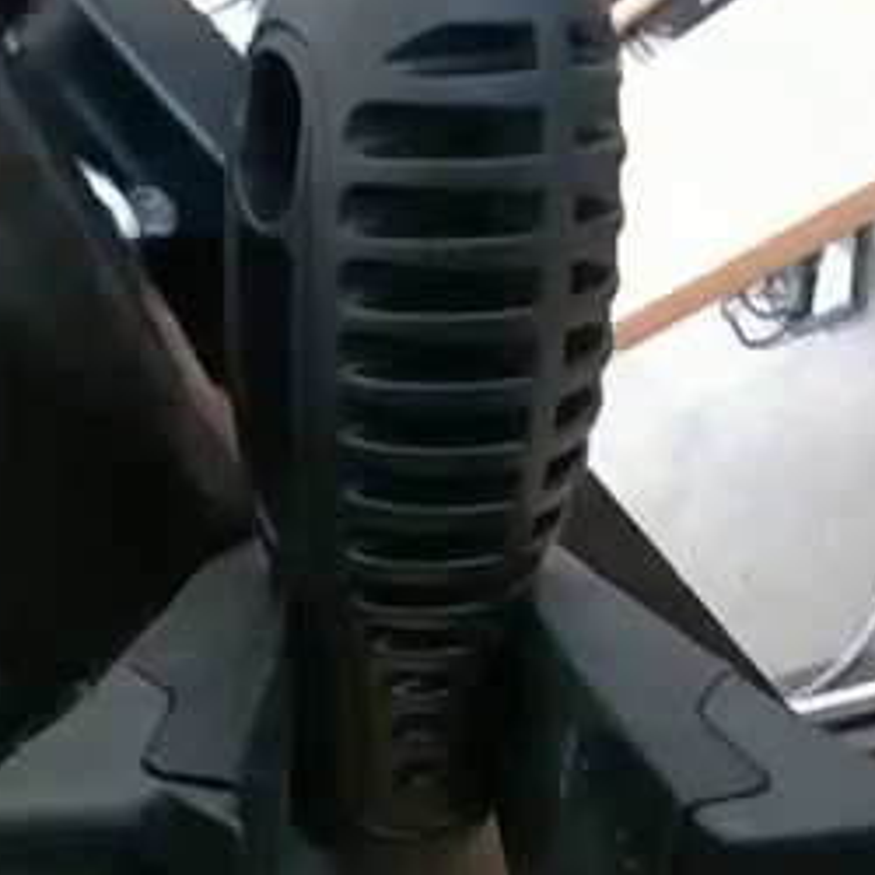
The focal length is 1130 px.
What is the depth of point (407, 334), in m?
0.08
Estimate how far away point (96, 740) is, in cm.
6.3
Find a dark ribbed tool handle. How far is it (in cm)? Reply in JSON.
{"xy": [425, 204], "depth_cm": 7.4}
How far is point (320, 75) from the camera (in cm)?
7.4
